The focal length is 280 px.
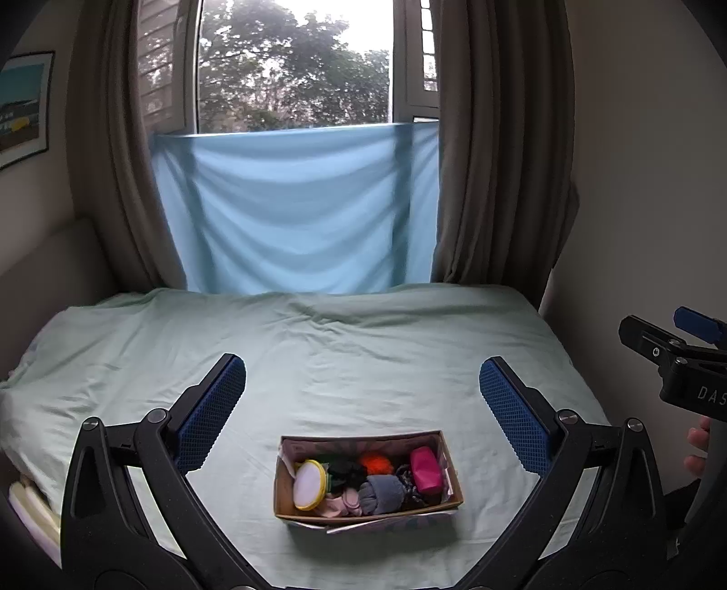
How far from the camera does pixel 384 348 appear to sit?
2.623ft

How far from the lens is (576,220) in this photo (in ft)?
2.690

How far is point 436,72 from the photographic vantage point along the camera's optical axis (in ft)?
2.379

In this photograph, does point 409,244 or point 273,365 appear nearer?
point 273,365

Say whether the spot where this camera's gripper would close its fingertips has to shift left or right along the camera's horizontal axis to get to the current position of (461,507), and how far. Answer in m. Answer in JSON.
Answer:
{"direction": "right", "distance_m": 0.197}

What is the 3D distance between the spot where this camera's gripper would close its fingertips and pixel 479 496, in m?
0.544

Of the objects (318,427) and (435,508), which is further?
(318,427)

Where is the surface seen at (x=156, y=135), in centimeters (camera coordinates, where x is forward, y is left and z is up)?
(86.1, 91.6, 65.1)

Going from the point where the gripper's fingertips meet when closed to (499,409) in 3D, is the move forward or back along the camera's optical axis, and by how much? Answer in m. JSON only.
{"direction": "back", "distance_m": 0.035}

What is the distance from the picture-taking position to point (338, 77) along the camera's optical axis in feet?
2.933

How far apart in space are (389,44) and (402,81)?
0.192m

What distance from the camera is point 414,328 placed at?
34.16 inches

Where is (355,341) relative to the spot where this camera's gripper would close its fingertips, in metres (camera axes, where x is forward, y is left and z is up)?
(0.696, 0.021, -0.147)

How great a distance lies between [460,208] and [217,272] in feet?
3.621

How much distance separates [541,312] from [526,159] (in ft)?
2.168

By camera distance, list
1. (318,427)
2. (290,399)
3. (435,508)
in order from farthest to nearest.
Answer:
(290,399) → (318,427) → (435,508)

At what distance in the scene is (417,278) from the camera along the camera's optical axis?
125.3 cm

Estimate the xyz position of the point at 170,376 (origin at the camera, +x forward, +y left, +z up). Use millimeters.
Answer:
(654, 574, -286)

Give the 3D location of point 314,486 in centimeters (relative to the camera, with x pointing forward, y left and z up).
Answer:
(39.2, 8.5, -36.5)

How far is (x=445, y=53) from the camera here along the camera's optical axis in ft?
2.138

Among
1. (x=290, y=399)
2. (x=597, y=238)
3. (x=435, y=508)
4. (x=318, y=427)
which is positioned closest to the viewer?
(x=435, y=508)

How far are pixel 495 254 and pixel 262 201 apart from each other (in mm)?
979

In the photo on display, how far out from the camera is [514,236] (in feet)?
3.361

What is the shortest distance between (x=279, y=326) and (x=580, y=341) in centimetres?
109.8

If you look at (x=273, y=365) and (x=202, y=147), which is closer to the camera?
(x=273, y=365)

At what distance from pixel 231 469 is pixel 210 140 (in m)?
1.149

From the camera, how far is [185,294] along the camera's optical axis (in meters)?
1.001
